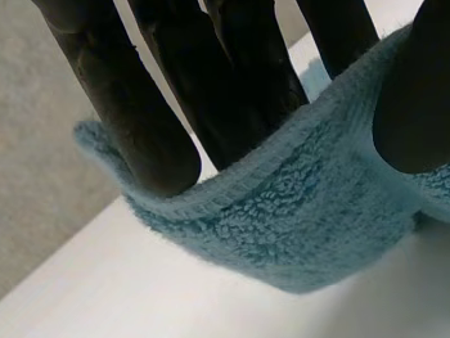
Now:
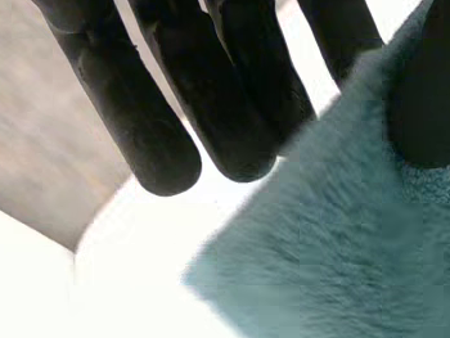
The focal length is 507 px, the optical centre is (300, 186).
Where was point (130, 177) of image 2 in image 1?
[0, 302]
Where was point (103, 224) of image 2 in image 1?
out of view
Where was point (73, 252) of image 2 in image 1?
out of view
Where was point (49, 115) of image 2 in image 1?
out of view
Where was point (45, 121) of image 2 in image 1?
out of view
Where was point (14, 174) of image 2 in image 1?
out of view
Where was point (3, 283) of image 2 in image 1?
out of view
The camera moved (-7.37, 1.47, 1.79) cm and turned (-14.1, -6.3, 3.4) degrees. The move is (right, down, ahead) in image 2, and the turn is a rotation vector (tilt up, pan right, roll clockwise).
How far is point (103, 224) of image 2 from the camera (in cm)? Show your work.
In image 1: out of view, so can't triangulate
Depth ≈ 62.3 cm
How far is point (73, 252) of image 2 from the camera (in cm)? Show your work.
In image 1: out of view, so can't triangulate
Depth ≈ 64.3 cm
